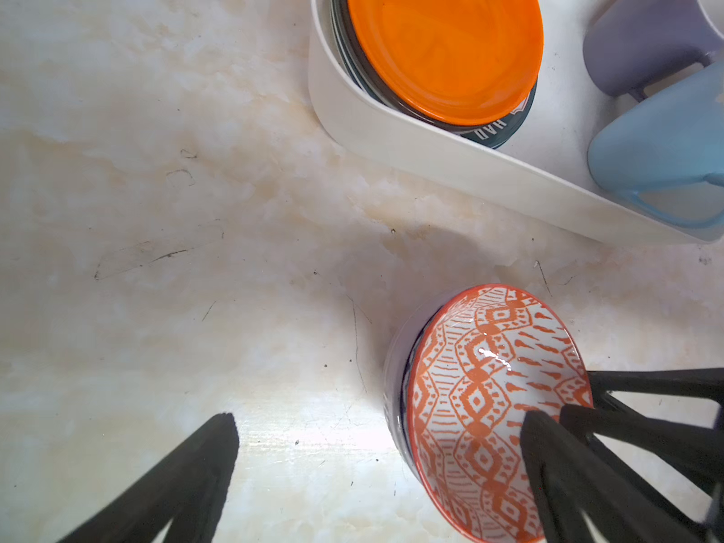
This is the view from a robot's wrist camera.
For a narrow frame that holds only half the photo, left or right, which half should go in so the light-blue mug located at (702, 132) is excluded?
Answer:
Left.
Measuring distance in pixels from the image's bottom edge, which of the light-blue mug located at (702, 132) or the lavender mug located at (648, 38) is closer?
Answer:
The light-blue mug.
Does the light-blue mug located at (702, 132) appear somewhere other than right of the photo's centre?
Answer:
No.
